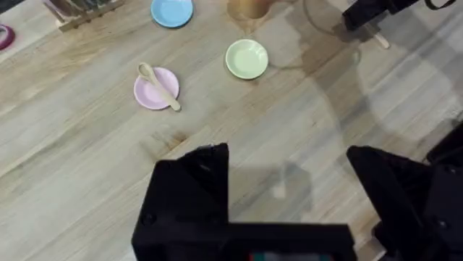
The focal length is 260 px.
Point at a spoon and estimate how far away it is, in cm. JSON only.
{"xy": [145, 69], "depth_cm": 47.1}
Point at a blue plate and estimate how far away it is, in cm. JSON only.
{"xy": [171, 11], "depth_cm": 50.8}
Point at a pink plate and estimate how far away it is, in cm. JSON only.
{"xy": [150, 101], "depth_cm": 46.8}
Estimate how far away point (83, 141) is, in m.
0.453
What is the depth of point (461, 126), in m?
0.482
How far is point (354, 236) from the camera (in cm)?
44.1
